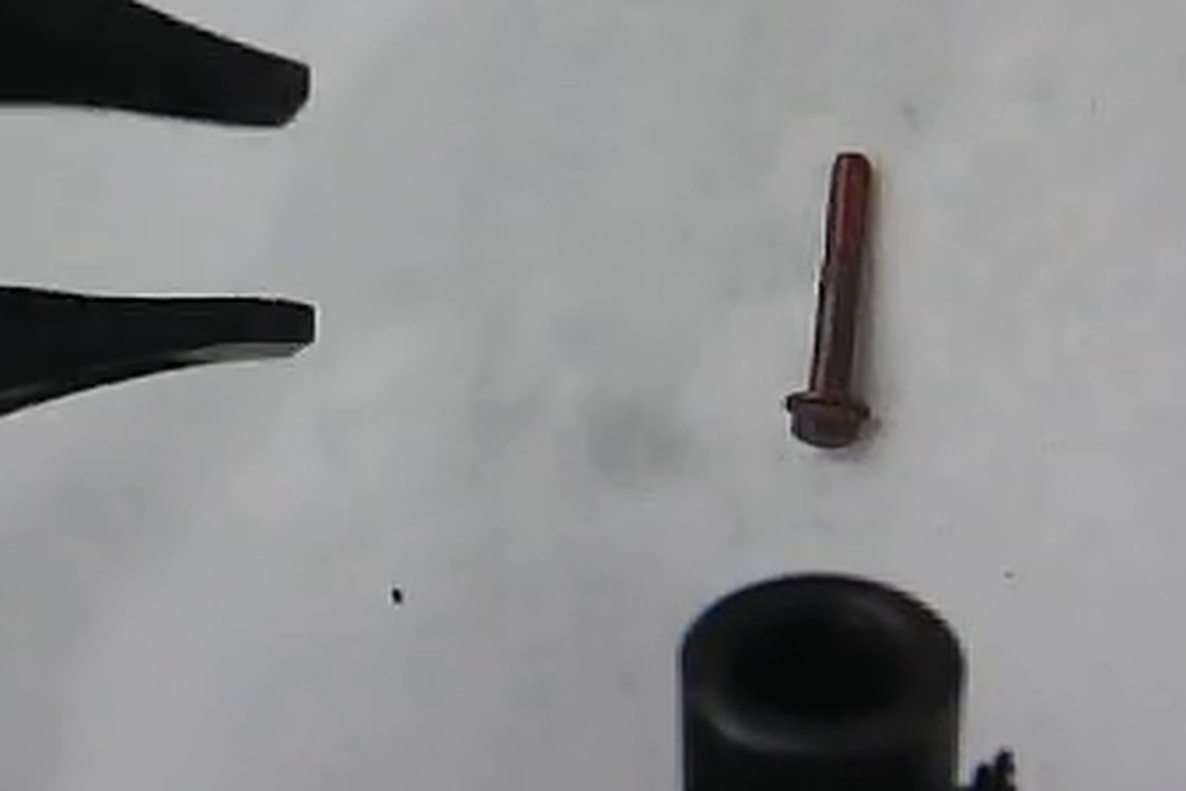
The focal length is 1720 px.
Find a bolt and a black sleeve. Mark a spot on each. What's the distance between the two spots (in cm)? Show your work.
Bolt: pixel (834, 295), depth ≈ 42.7 cm
Black sleeve: pixel (820, 691), depth ≈ 11.1 cm
Gap across the image ≈ 4.7 cm
Depth gap = 42.7 − 11.1 = 31.6 cm
Straight-line distance = √(gap across the image² + depth gap²) = √(4.7² + 31.6²) = 31.9 cm
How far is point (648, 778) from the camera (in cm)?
42.1
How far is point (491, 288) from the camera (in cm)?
47.2
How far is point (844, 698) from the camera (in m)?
0.110
